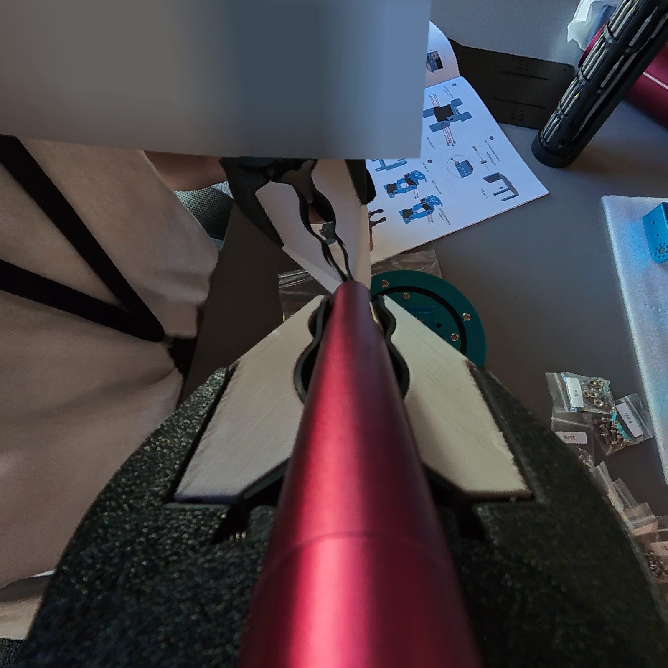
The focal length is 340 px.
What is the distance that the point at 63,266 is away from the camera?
0.729ft

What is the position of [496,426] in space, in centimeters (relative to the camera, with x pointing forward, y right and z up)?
(7.4, 3.7, -2.1)

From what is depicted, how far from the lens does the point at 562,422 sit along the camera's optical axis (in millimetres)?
300

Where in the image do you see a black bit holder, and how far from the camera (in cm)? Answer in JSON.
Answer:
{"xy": [619, 49], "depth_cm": 28.2}

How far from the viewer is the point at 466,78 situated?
0.447 m

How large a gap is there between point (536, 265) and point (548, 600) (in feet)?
1.258

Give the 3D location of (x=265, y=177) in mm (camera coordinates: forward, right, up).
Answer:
(223, -43, 102)

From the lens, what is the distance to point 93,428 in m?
0.236

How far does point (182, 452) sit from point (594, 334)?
1.288 ft

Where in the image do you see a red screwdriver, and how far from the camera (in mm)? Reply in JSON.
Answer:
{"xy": [345, 496], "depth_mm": 46}

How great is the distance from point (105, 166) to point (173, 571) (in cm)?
28.3

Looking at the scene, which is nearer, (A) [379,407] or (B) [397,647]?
(B) [397,647]

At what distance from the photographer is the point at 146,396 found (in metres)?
0.284

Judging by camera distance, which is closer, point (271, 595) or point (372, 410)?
point (271, 595)

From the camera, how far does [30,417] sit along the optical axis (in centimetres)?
19.8

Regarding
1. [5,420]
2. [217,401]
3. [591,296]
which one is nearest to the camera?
[217,401]

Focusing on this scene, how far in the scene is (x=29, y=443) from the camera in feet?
0.650

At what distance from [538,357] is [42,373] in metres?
0.390

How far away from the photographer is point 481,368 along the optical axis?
9.2cm

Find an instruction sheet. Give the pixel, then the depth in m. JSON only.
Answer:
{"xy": [467, 175], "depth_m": 0.397}
